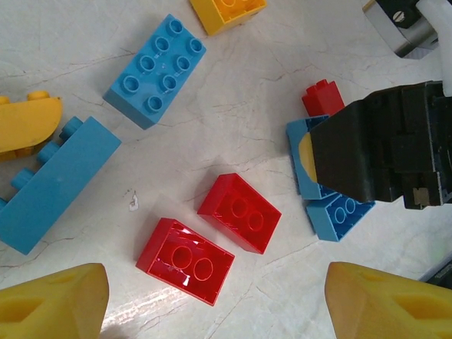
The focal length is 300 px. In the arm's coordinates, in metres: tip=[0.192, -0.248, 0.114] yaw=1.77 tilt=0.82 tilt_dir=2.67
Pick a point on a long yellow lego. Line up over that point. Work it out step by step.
Long yellow lego: pixel (8, 131)
Spot straight below the gripper: (121, 250)
Gap right in the image ≈ -0.058 m
Gap up in the image ≈ 0.055 m
Image right, in the arm's axes = (cos(yaw), sin(yaw)) = (cos(1.77), sin(1.77)) = (-0.198, 0.980)
Image up, in the arm's axes = (-sin(yaw), cos(yaw)) = (-0.980, -0.198)
Move = gap right · image right + gap up · image up = -0.058 · (-0.198, 0.980) + 0.055 · (-0.980, -0.198) = (-0.042, -0.068) m
Target = tip + move = (0.192, -0.248) + (-0.042, -0.068) = (0.150, -0.316) m
Length of the move = √((-0.042)² + (-0.068)²) = 0.080 m
Lined up before the move (within 0.02 m)? 0.080 ≥ 0.02, so no
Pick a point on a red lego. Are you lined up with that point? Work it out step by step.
Red lego: pixel (232, 207)
Spot straight below the gripper: (121, 250)
Gap right in the image ≈ 0.061 m
Gap up in the image ≈ 0.024 m
Image right, in the arm's axes = (cos(yaw), sin(yaw)) = (cos(1.77), sin(1.77)) = (-0.198, 0.980)
Image up, in the arm's axes = (-sin(yaw), cos(yaw)) = (-0.980, -0.198)
Move = gap right · image right + gap up · image up = 0.061 · (-0.198, 0.980) + 0.024 · (-0.980, -0.198) = (-0.036, 0.055) m
Target = tip + move = (0.192, -0.248) + (-0.036, 0.055) = (0.156, -0.193) m
Length of the move = √((-0.036)² + 0.055²) = 0.066 m
Lined up (within 0.02 m)? 0.066 ≥ 0.02, so no
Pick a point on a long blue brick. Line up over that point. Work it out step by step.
Long blue brick: pixel (22, 220)
Spot straight below the gripper: (121, 250)
Gap right in the image ≈ -0.050 m
Gap up in the image ≈ 0.018 m
Image right, in the arm's axes = (cos(yaw), sin(yaw)) = (cos(1.77), sin(1.77)) = (-0.198, 0.980)
Image up, in the arm's axes = (-sin(yaw), cos(yaw)) = (-0.980, -0.198)
Move = gap right · image right + gap up · image up = -0.050 · (-0.198, 0.980) + 0.018 · (-0.980, -0.198) = (-0.008, -0.053) m
Target = tip + move = (0.192, -0.248) + (-0.008, -0.053) = (0.184, -0.301) m
Length of the move = √((-0.008)² + (-0.053)²) = 0.054 m
Lined up before the move (within 0.02 m)? 0.054 ≥ 0.02, so no
